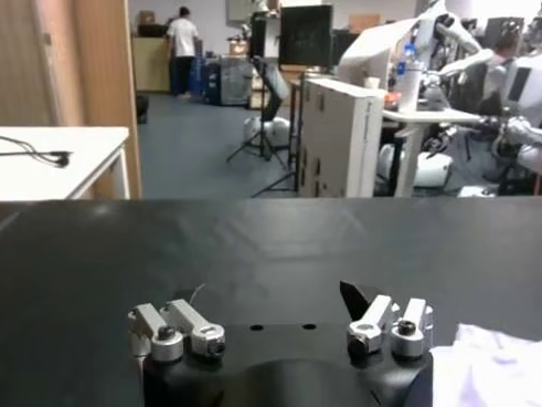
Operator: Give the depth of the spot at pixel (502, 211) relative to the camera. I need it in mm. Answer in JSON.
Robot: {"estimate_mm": 618}
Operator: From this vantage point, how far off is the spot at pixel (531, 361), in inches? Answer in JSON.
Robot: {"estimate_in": 11.8}
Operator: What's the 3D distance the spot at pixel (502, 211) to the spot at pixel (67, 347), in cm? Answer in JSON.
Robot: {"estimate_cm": 65.7}
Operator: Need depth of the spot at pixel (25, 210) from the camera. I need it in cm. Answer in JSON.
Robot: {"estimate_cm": 55.3}
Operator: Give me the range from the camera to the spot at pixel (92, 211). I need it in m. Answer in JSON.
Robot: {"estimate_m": 0.558}
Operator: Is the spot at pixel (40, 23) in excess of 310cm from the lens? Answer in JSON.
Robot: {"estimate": false}
